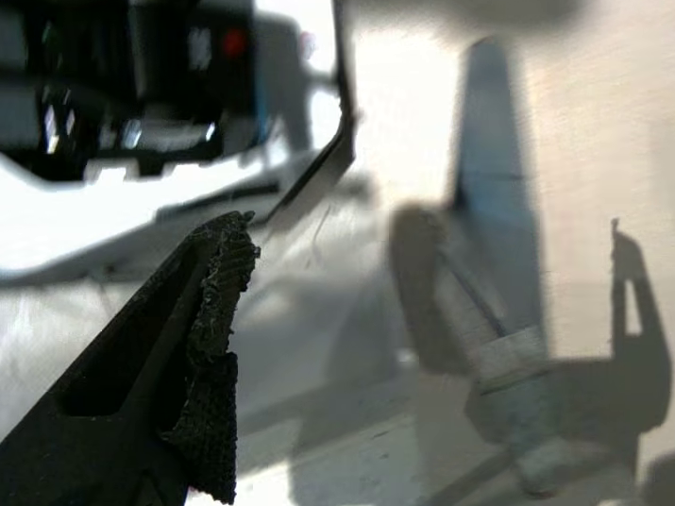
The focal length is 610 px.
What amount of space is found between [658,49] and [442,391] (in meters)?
0.121

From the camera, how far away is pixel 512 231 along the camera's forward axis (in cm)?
17.7

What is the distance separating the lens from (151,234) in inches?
31.07

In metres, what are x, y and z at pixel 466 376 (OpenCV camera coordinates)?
(0.041, 0.039, 0.185)

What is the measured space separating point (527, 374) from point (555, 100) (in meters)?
0.084

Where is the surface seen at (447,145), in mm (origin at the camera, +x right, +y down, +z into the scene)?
(33, -32, 176)

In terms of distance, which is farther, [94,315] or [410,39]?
[94,315]

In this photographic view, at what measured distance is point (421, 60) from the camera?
174mm

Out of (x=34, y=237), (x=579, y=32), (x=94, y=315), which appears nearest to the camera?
(x=579, y=32)

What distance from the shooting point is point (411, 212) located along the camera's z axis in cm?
18.0

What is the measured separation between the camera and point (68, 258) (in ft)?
2.614

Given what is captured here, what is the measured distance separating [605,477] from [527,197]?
9.5 centimetres

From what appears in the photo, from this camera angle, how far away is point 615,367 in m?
0.179

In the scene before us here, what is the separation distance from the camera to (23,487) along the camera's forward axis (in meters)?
0.067

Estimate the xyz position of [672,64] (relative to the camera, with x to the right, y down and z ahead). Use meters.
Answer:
(0.098, -0.056, 0.165)

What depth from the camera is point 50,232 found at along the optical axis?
0.790m

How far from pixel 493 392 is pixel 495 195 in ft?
0.202

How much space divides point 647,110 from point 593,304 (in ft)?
0.198

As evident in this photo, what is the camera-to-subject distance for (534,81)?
0.559 feet

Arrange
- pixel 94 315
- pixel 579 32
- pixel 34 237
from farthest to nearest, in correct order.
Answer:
pixel 94 315 → pixel 34 237 → pixel 579 32

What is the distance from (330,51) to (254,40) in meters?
0.097

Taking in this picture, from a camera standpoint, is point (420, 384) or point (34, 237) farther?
point (34, 237)
